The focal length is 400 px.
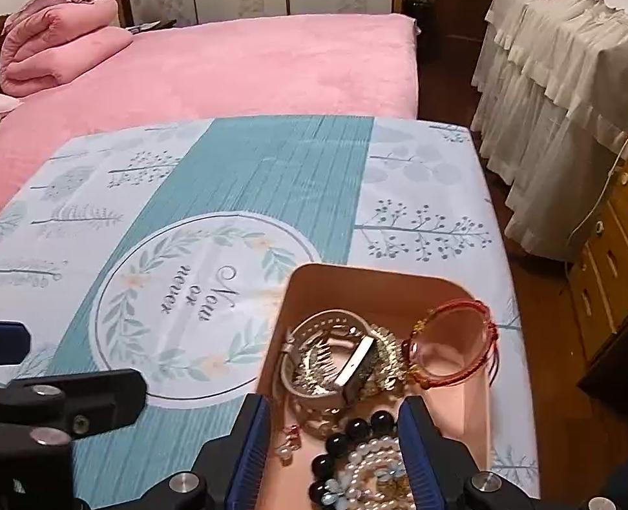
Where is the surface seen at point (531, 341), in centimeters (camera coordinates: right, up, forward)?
(62.5, -23.4, 99.9)

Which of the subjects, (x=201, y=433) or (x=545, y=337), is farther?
(x=545, y=337)

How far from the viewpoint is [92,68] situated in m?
1.622

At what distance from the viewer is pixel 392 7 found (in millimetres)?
2295

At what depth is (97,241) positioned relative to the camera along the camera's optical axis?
381mm

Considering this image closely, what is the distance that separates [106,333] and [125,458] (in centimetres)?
11.3

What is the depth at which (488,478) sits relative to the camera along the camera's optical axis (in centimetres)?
7.1

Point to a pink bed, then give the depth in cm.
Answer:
[219, 62], 123.6 cm

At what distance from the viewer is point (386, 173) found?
42.9cm

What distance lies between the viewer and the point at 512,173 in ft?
4.572

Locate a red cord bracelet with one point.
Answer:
(452, 349)

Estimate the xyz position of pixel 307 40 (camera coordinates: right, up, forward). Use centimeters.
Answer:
(-3.4, 82.3, 136.0)

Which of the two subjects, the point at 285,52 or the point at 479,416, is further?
the point at 285,52

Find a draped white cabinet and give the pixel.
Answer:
(607, 17)

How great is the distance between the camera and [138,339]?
288 millimetres

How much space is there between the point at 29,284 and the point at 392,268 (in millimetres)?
370

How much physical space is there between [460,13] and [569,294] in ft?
8.898

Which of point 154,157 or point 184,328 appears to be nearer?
point 184,328

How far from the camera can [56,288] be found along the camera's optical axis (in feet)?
1.102

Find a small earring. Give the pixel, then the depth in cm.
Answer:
(289, 443), 22.2 cm

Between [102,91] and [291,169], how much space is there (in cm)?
119.5
